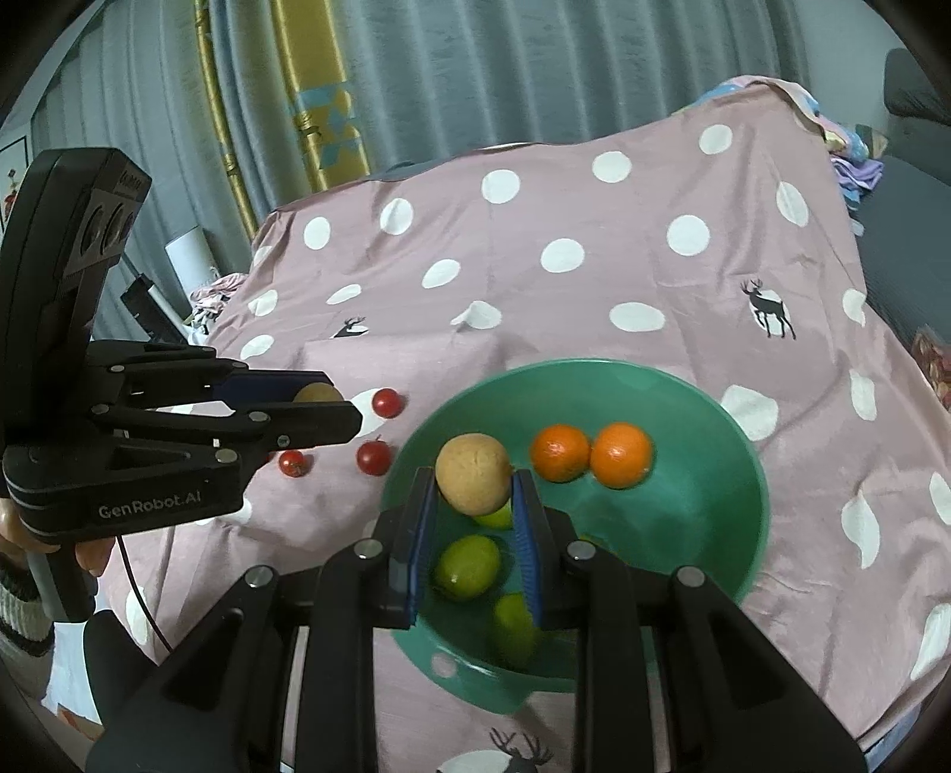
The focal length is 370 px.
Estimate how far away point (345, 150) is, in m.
0.899
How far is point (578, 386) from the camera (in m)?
0.252
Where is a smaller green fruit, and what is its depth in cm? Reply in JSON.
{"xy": [467, 570], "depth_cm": 18.9}
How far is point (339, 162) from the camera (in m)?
0.910
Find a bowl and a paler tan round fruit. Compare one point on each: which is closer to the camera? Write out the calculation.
Bowl: pixel (701, 505), depth ≈ 19.4 cm
Paler tan round fruit: pixel (474, 468), depth ≈ 10.9 cm
Depths: 10.9 < 19.4
Closer to the camera: paler tan round fruit
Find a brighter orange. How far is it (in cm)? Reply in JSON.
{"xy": [622, 449], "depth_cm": 22.5}
